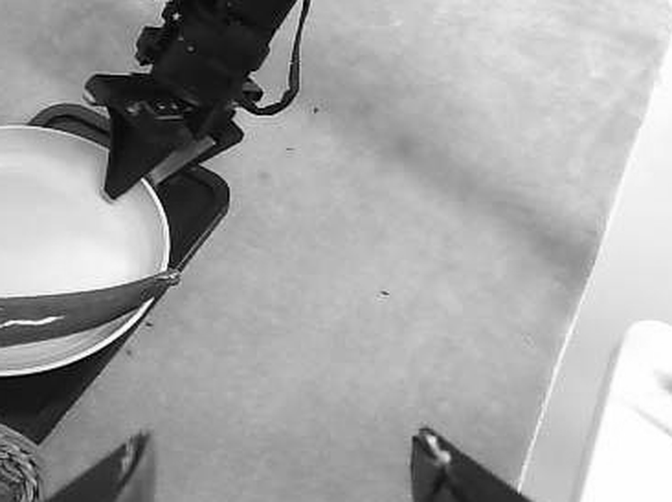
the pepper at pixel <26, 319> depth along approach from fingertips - 35.6 centimetres
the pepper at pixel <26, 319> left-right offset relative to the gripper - Left 15.8 centimetres
